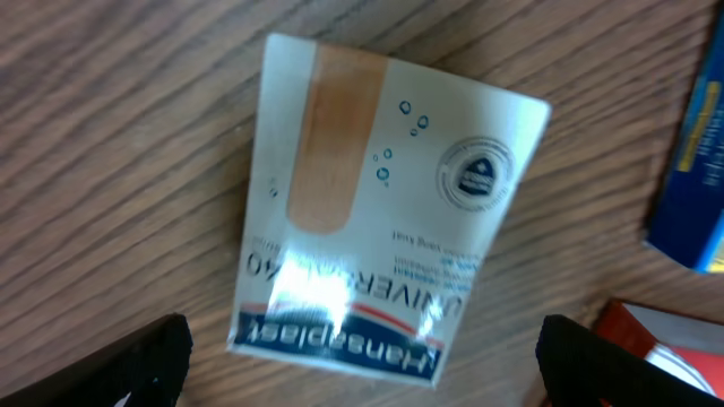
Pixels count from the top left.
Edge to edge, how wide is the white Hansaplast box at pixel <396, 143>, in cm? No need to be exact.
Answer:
8 cm.
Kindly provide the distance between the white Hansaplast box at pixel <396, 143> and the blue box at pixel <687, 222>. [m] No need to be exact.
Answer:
0.12 m.
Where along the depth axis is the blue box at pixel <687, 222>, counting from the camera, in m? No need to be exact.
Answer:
0.13 m.
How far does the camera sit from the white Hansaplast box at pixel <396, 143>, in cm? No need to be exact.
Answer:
10 cm.
